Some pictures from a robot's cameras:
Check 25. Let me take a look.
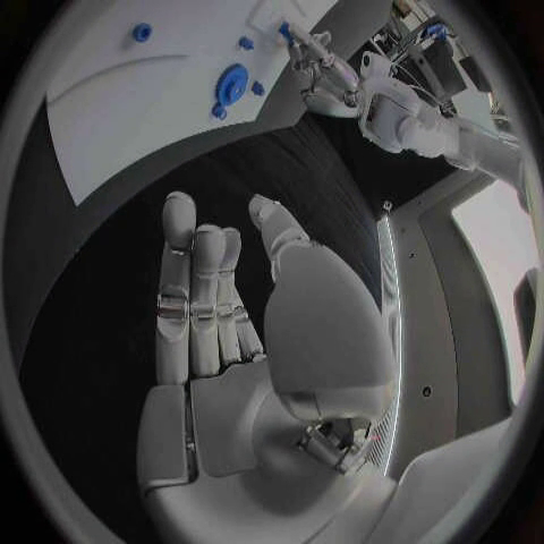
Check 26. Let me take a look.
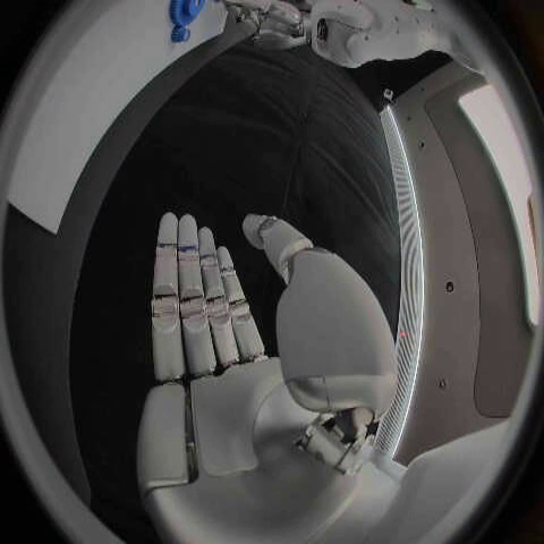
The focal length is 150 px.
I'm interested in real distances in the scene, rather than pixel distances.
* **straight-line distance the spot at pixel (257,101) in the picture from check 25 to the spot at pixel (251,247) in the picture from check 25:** 580 millimetres
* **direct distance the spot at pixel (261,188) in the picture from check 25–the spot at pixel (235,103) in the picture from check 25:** 769 millimetres
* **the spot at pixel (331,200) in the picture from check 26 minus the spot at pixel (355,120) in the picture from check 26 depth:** -267 millimetres
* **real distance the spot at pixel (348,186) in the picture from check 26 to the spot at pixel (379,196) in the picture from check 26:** 487 millimetres
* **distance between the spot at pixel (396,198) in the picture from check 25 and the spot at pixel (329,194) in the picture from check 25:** 1875 millimetres
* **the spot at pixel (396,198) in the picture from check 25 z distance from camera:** 2094 millimetres
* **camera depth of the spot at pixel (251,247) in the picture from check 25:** 802 millimetres
